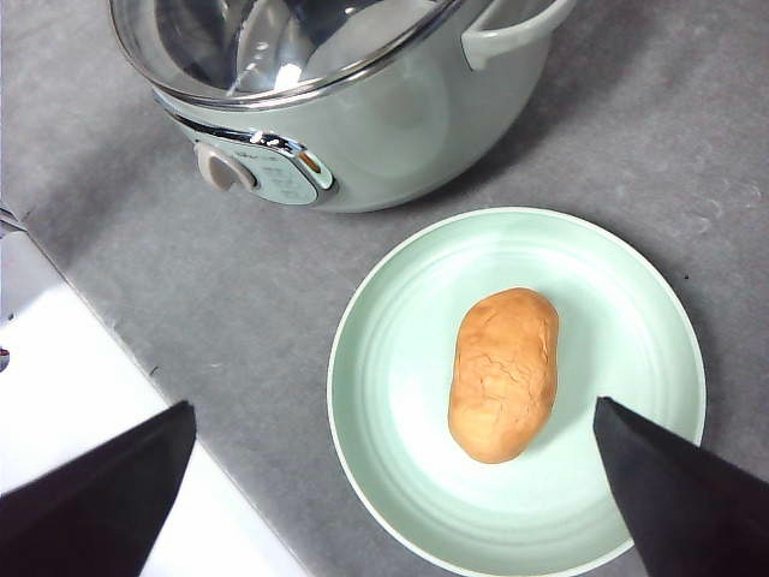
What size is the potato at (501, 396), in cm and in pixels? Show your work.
Real span: about 8.7 cm
Edges: (494, 462), (515, 288)
Span in the image = sqrt((515 - 494)^2 + (462 - 288)^2) = 175 px
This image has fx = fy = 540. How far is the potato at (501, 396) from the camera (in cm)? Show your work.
Distance = focal length * real span / span in the image = 540 * 8.7 / 175 = 26.8 cm
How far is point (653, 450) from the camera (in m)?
0.098
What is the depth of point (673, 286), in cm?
30.5
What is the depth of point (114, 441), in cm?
9.9
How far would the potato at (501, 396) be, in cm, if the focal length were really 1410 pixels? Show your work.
Distance = focal length * real span / span in the image = 1410 * 8.7 / 175 = 70.1 cm
